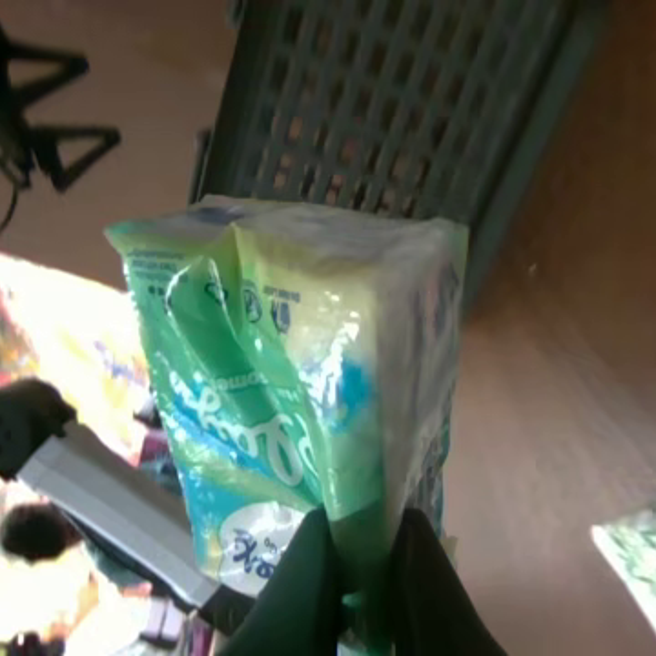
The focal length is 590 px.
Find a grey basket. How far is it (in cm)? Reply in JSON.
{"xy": [394, 97], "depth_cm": 48.0}
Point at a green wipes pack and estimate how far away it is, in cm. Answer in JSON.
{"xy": [350, 389], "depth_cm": 8.0}
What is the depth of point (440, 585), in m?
0.07
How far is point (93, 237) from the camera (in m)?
0.90
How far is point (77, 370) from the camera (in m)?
2.85
